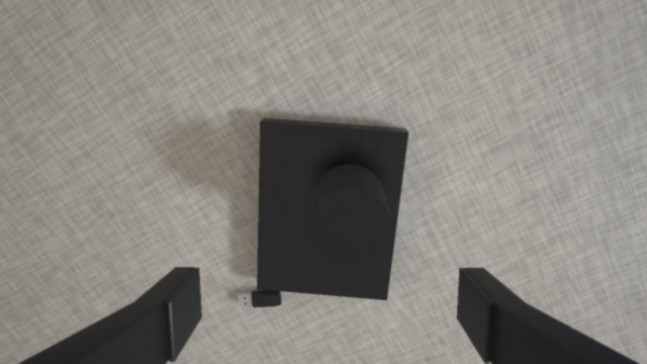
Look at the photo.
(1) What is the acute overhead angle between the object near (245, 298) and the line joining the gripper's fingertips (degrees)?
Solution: 5
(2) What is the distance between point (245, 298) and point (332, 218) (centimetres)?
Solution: 15
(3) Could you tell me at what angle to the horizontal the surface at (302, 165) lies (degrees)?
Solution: 0
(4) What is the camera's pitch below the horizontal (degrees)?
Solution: 72
